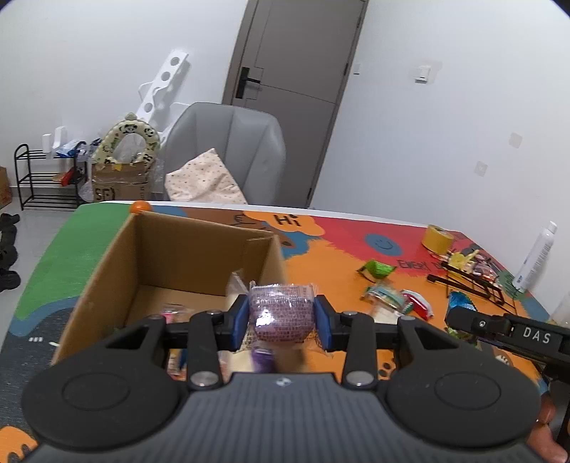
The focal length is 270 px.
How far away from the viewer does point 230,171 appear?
105.4 centimetres

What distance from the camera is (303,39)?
60.33 inches

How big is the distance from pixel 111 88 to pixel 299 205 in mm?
1809

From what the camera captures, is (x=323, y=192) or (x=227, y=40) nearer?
(x=227, y=40)

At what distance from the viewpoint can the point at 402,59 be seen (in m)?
1.187

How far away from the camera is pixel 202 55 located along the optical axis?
56.35 inches

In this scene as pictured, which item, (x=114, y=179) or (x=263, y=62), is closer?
(x=114, y=179)

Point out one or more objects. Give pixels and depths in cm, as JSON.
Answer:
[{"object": "open cardboard box", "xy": [117, 256], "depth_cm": 20.8}, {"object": "purple snack packet", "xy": [281, 313], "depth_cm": 13.6}, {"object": "colourful table mat", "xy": [342, 245], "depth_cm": 51.8}]

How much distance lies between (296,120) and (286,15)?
848 mm

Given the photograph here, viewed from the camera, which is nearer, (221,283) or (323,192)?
(221,283)

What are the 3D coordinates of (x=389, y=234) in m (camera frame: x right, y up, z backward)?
(0.268, 0.009, -0.629)

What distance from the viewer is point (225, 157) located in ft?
3.413

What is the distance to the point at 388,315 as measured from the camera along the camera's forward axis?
1.056ft

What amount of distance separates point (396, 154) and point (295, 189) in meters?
1.044

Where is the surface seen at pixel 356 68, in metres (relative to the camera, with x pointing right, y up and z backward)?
(0.555, 1.275, -1.648)

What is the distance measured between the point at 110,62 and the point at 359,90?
1774mm

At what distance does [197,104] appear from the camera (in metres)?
0.944

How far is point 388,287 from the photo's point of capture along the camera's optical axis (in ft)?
1.280
